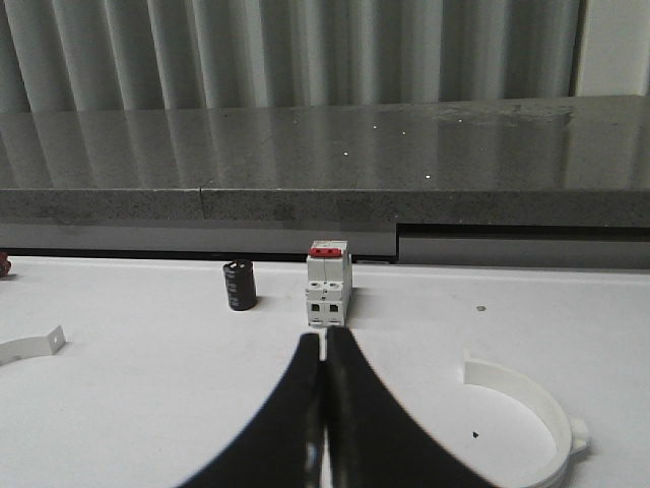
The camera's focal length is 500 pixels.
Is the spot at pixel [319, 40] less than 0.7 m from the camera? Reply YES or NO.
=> NO
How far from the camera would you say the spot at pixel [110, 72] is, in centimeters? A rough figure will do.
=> 115 cm
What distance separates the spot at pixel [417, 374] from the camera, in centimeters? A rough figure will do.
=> 41 cm
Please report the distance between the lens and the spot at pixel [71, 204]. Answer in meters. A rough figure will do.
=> 0.63 m
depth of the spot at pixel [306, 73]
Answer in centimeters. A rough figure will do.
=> 106 cm
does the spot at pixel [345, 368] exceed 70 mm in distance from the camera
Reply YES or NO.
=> YES
